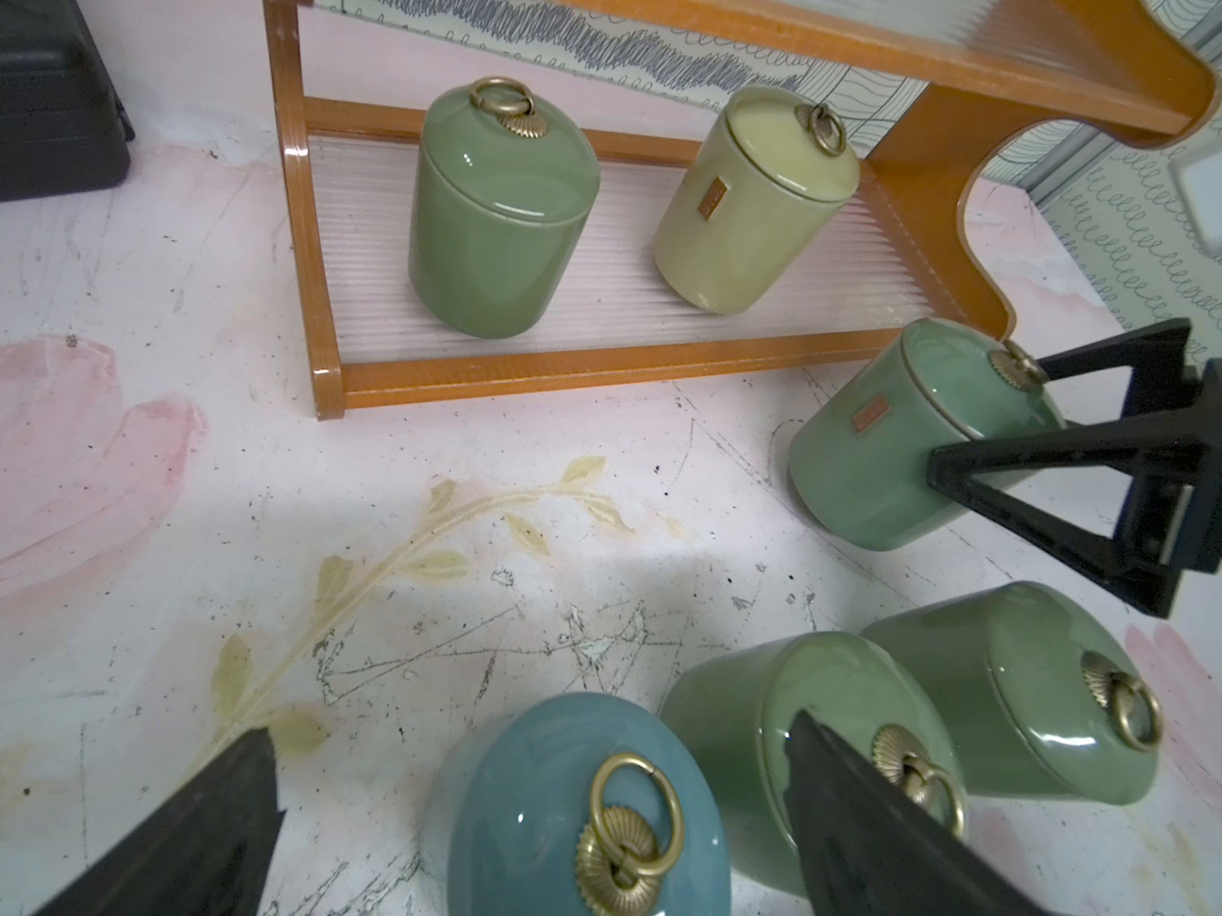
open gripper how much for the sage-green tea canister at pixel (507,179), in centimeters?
About 7.0 centimeters.
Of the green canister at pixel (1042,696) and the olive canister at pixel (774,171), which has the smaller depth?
The green canister.
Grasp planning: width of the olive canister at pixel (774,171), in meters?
About 0.073 meters.
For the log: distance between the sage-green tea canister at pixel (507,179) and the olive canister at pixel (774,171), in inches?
About 5.5 inches.
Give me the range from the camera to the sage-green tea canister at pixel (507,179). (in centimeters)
About 20.0 centimeters.
